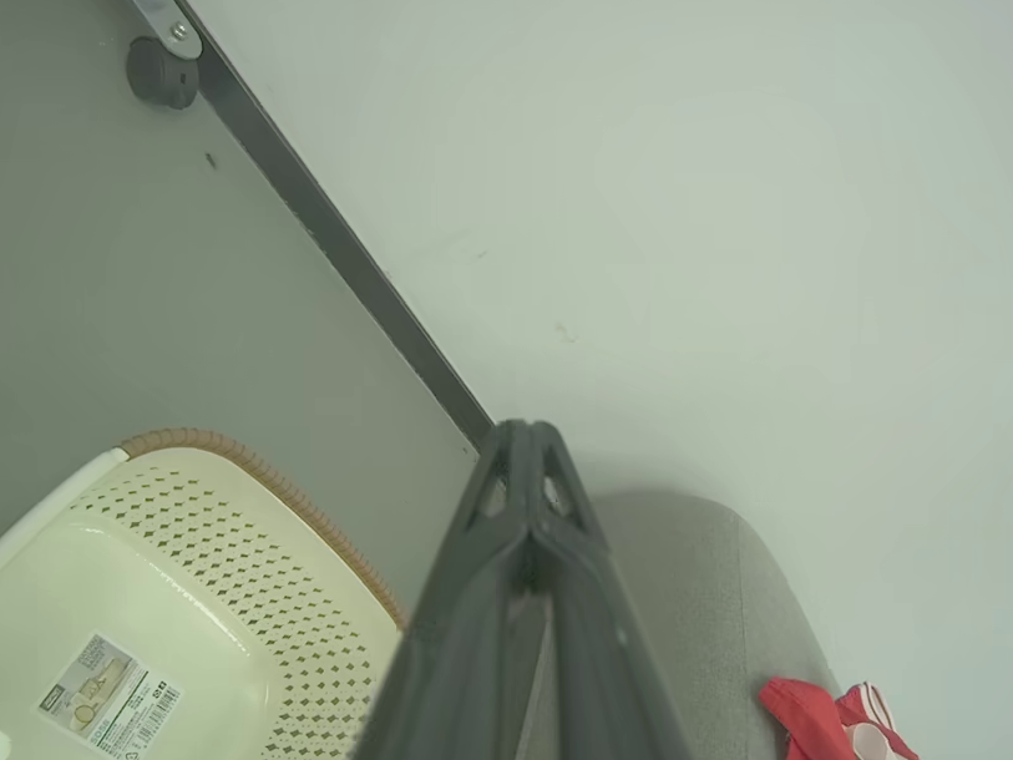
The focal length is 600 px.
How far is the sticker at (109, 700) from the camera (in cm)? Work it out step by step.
Physical span: about 8.3 cm
Edge pixels: (65, 670), (158, 733)
Span in the image = sqrt((158 - 65)^2 + (733 - 670)^2) = 112 px
Distance from the camera = focal length * physical span / span in the image = 600 * 8.3 / 112 = 44.5 cm
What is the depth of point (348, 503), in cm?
67.1
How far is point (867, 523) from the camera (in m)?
0.80
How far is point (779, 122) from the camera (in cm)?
53.4
